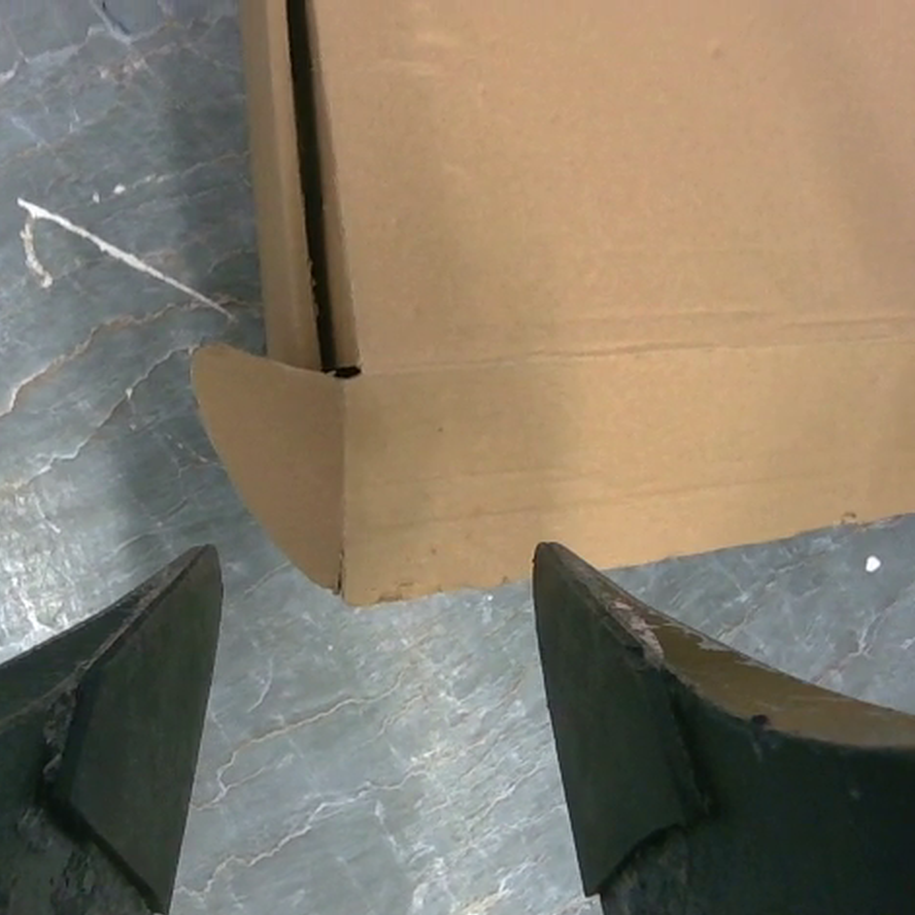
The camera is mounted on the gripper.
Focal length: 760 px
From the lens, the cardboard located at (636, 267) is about 17.8 centimetres away.
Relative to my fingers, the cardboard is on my right.
